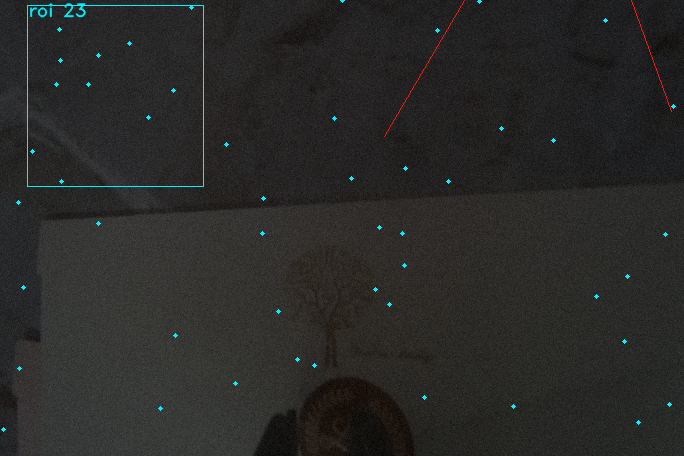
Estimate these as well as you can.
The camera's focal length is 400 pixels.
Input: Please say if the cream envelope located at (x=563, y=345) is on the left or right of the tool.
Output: right
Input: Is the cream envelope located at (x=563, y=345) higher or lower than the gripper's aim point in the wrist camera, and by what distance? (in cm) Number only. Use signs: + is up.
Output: 2.3
